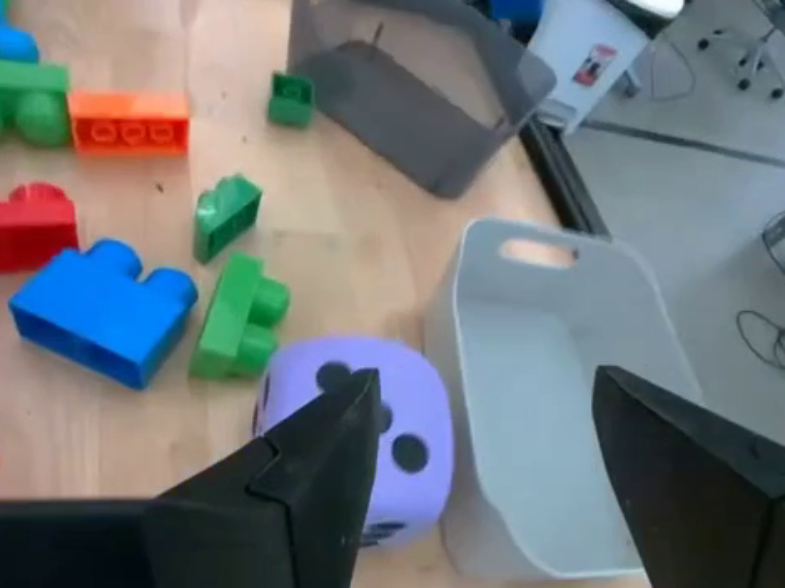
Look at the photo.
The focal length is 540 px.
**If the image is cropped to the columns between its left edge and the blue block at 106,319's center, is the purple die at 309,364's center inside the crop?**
no

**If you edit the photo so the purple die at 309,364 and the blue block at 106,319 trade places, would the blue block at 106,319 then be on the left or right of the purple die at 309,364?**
right

